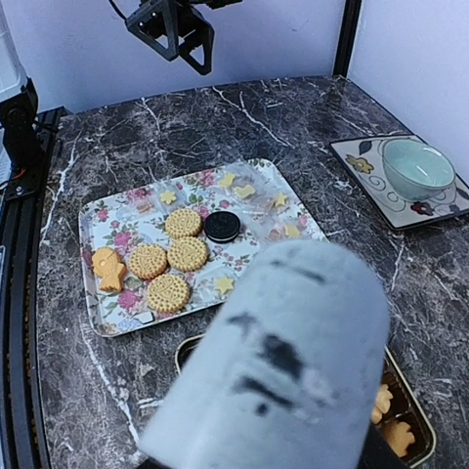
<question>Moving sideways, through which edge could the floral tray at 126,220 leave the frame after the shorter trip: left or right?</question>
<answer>left</answer>
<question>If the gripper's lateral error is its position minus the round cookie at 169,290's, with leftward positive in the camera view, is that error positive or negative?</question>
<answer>negative</answer>
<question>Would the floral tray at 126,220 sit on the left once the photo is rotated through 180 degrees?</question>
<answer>no</answer>
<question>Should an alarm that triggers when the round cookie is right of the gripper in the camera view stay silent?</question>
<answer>yes</answer>
